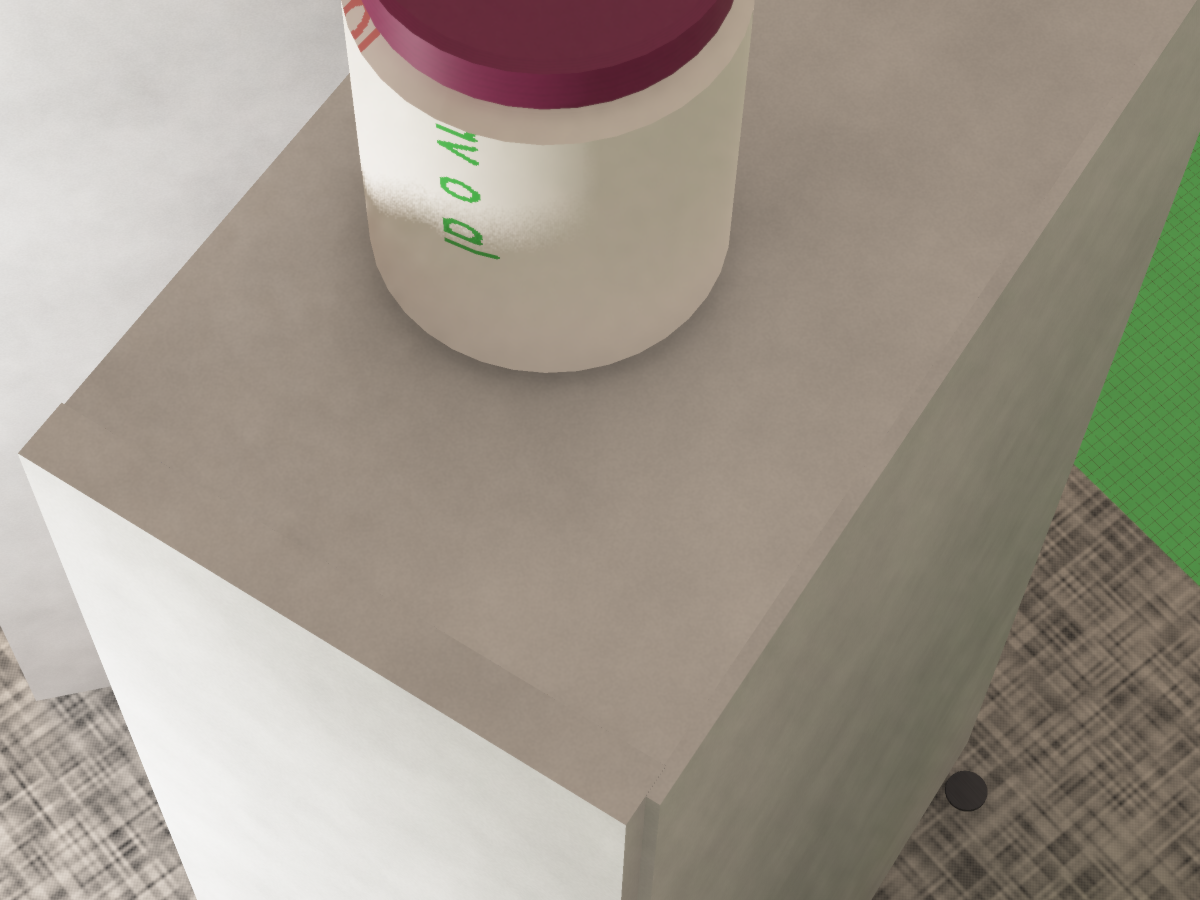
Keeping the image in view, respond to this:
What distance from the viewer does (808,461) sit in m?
0.557

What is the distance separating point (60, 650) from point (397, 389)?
65.4 cm

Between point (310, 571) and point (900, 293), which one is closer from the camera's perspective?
point (310, 571)

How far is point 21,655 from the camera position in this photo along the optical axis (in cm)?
117.0

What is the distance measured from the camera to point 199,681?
616 millimetres

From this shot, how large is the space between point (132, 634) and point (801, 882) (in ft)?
1.033

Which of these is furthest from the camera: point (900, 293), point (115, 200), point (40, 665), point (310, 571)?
point (40, 665)

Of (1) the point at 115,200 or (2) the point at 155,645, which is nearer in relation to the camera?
(2) the point at 155,645

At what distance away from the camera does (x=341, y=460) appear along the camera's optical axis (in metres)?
0.555

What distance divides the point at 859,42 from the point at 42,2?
293mm

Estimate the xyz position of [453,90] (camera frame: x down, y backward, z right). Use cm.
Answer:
(-7.0, -48.3, -2.8)

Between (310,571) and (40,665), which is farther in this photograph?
(40,665)

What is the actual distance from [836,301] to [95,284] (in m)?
0.419

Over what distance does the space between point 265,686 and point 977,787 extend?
678mm

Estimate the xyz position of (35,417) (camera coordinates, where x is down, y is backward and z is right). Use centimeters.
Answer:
(-1.3, -99.0, -22.4)

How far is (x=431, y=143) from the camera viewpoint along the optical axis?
19.47 inches

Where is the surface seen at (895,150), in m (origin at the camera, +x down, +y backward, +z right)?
(-0.072, -0.598, 0.071)

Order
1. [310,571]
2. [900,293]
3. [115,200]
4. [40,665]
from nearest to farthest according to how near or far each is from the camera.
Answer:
1. [310,571]
2. [900,293]
3. [115,200]
4. [40,665]

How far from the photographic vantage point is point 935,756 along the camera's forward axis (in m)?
1.086

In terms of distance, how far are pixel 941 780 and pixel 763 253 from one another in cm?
65.2

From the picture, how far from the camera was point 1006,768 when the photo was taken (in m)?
1.210

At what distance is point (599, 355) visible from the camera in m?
0.556

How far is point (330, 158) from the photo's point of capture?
594 mm
